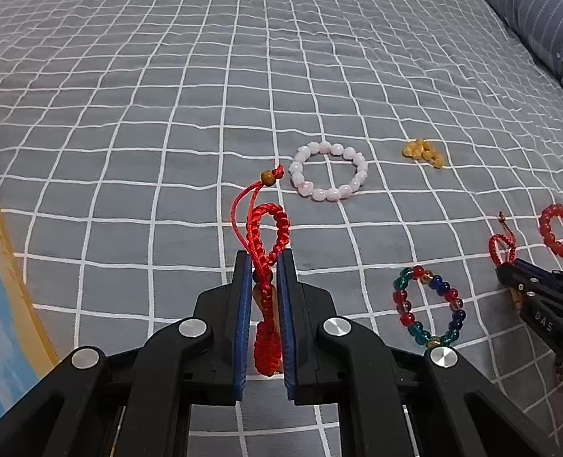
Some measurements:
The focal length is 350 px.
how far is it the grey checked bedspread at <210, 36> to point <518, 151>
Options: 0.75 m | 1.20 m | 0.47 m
0.47 m
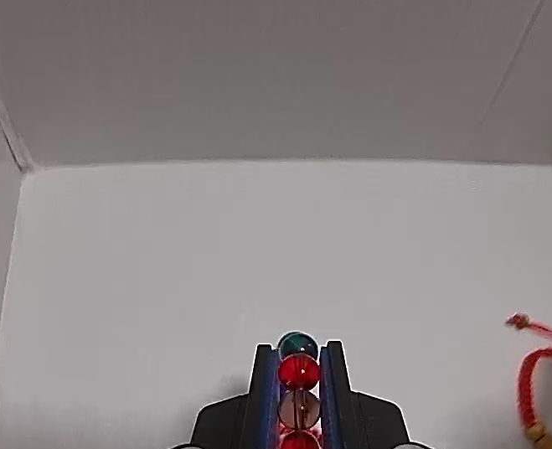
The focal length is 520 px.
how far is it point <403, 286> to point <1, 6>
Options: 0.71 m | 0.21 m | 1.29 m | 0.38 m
0.21 m
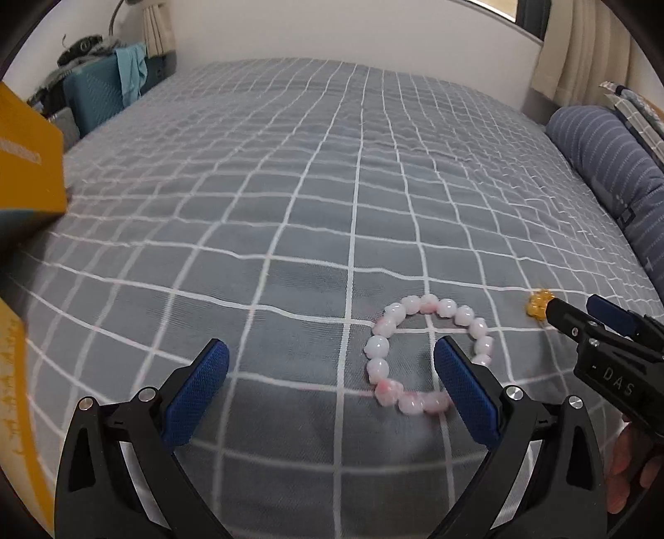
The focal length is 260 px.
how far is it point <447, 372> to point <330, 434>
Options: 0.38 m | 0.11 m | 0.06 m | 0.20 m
0.06 m
